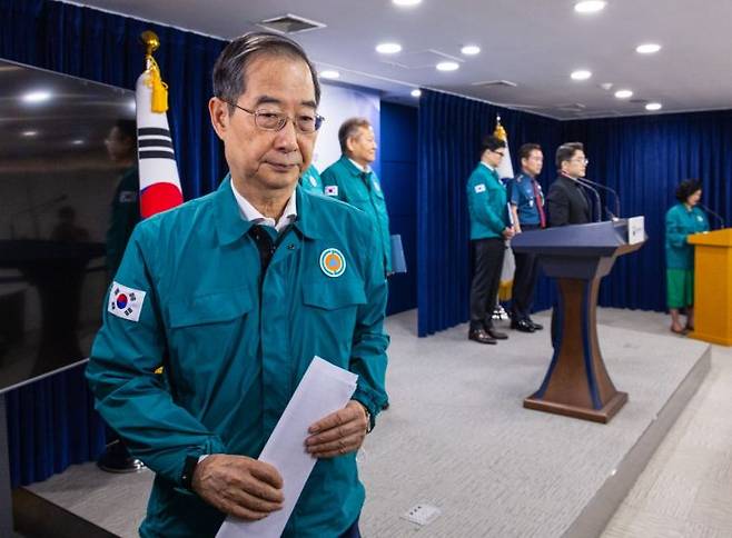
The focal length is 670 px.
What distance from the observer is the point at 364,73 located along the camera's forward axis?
498 cm

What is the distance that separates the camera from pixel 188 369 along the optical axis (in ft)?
3.32

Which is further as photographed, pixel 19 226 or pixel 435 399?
pixel 435 399

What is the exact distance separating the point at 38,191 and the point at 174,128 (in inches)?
56.1

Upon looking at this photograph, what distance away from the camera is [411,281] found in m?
7.05

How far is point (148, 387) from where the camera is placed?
1.00 m

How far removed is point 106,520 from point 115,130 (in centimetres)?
141

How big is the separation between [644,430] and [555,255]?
95 cm

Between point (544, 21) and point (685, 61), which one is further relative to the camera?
point (685, 61)

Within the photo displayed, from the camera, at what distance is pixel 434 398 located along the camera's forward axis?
150 inches

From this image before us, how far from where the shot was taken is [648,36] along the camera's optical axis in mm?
3764

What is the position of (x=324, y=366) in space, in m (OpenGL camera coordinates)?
(-0.06, -0.15, -1.00)

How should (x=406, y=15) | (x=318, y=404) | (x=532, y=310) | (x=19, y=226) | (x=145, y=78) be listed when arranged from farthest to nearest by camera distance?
(x=532, y=310)
(x=406, y=15)
(x=145, y=78)
(x=19, y=226)
(x=318, y=404)

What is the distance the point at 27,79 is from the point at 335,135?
3.39 m

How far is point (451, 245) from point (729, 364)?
7.83 ft

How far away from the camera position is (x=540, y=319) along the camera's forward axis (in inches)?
257

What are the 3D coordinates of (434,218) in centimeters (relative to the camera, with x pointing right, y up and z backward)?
(59, 44, -578)

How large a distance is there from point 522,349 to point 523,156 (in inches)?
63.3

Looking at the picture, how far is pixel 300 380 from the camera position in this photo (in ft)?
3.37

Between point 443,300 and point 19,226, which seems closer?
point 19,226

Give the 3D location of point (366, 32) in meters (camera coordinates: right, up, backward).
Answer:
(0.00, 1.29, -3.67)

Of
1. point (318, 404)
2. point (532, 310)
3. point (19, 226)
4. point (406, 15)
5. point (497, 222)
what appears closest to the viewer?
point (318, 404)

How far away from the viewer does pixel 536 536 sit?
2.25m
